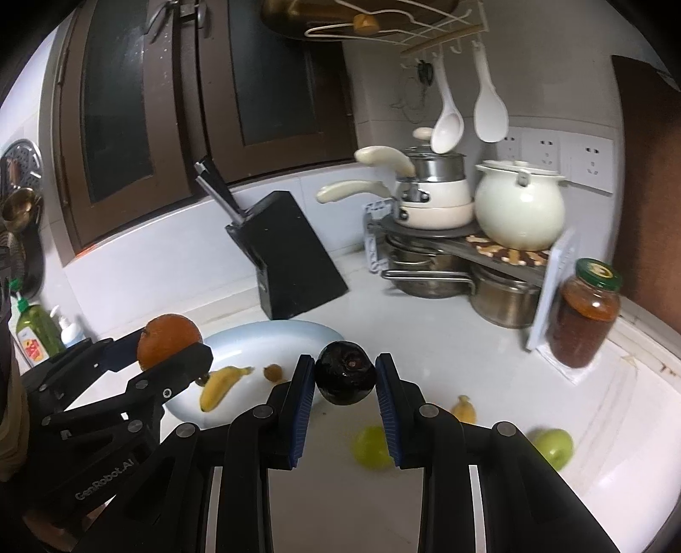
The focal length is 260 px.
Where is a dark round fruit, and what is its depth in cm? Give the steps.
Position in the image: (344, 371)
Endpoints: (326, 346), (360, 399)
Size in pixels = √((360 - 326)² + (399 - 346)²) = 63 px
Real size ≈ 2.9 cm
Depth = focal length · real size / size in pixels = 260 · 2.9 / 63 = 12.0 cm
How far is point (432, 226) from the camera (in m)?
0.430
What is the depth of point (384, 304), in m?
0.496
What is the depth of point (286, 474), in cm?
22.9
